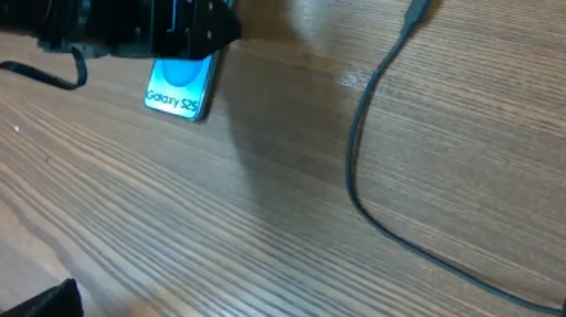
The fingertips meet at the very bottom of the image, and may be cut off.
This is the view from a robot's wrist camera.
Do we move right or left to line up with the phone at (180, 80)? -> Left!
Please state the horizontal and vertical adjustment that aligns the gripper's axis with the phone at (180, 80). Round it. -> 0.12 m left, 0.07 m down.
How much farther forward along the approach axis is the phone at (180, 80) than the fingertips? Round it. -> 0.34 m forward.
